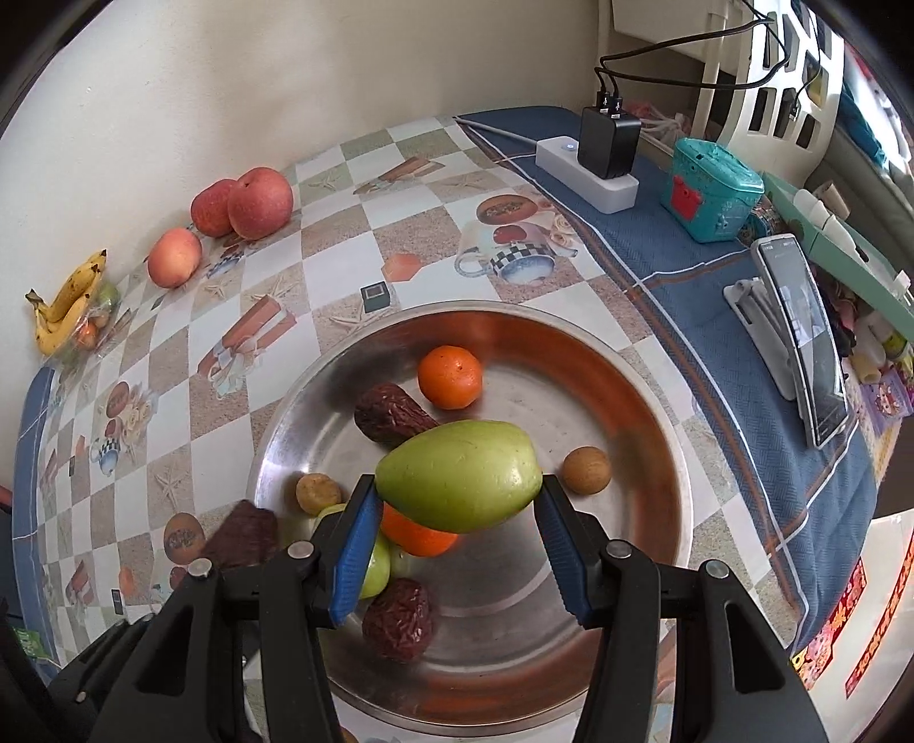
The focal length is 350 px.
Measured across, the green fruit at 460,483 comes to 4.8 cm.
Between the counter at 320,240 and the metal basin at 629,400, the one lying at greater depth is the counter.
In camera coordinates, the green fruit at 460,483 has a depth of 9.8 cm.
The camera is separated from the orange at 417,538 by 14.5 cm.
